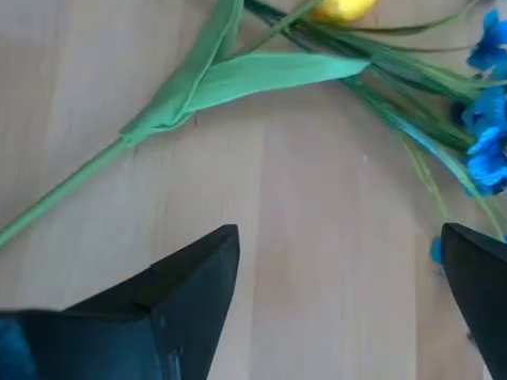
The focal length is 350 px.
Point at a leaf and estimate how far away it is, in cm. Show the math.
Location: (259, 72)
Opposite edges: (270, 54), (277, 87)
Size in pixels = sqrt((277 - 270)^2 + (87 - 54)^2) = 34 px
True size: about 1.5 cm
Distance from the camera = focal length * true size / size in pixels = 350 * 1.5 / 34 = 15.4 cm
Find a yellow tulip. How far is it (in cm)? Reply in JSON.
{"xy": [329, 13], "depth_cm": 17.7}
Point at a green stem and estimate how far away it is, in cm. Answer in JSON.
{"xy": [115, 148], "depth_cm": 15.0}
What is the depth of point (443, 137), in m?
0.193
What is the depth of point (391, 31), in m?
0.207
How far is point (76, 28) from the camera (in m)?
0.156
